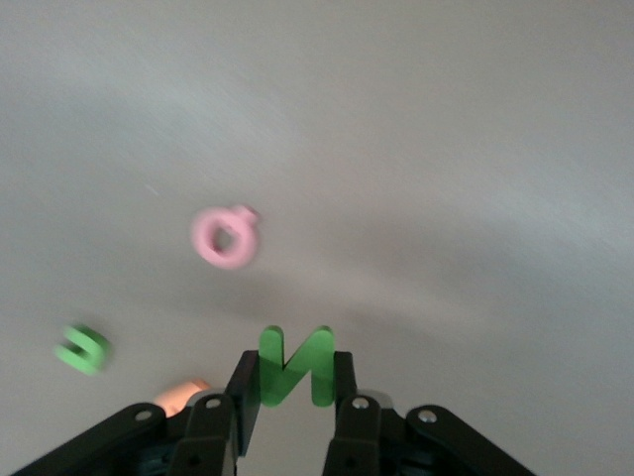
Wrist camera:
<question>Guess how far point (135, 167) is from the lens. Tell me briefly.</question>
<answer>In camera coordinates, point (135, 167) has a depth of 224 mm.</answer>
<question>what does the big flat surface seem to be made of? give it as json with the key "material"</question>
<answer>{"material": "metal"}</answer>
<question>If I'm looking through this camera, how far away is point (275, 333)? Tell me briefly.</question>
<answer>The estimated depth of point (275, 333) from the camera is 146 mm.</answer>
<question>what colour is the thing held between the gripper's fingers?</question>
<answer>it's green</answer>
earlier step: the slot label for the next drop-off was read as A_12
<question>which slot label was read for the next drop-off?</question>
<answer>the slot label was A_12.</answer>
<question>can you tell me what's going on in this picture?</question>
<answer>a black gripper is holding a green letter over a shiny grey surface, with a pink letter, another green letter and a partly hidden orange piece lying nearby.</answer>
